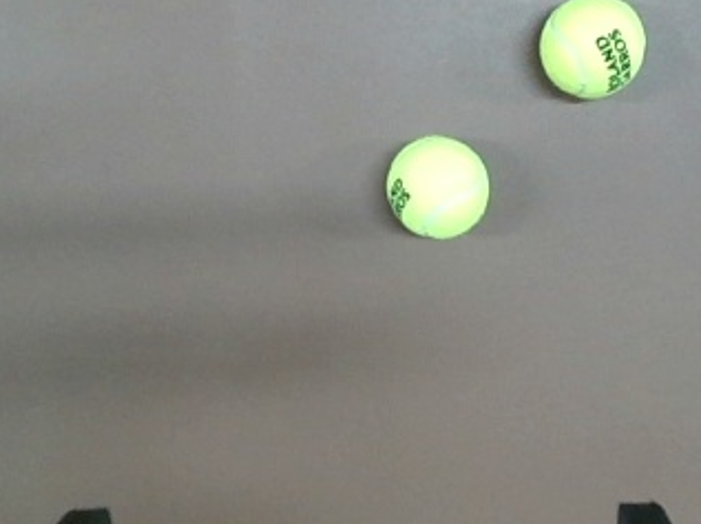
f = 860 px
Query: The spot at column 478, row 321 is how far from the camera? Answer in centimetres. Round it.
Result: 62
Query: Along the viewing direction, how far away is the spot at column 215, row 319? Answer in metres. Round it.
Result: 0.64
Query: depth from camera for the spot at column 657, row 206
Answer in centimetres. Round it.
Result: 60
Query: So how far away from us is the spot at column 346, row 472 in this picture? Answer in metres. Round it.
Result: 0.65
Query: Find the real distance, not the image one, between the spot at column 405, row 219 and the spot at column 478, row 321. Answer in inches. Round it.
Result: 4
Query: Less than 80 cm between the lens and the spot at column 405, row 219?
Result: yes
